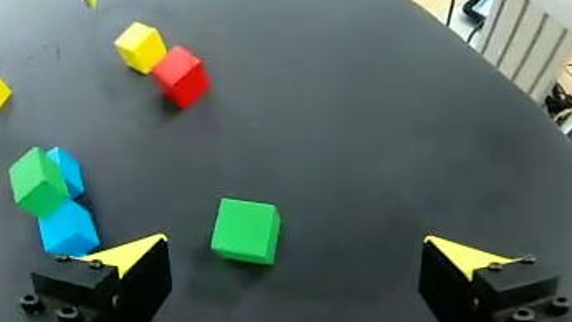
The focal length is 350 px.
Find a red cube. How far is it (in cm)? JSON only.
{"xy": [181, 73], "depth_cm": 24.6}
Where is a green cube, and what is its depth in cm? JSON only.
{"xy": [247, 223], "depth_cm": 18.1}
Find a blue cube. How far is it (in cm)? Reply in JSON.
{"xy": [70, 165], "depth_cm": 22.5}
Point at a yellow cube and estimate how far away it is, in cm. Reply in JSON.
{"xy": [139, 45], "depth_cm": 27.0}
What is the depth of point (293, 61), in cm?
28.2
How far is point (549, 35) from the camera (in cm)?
43.0
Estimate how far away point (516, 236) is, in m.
0.183
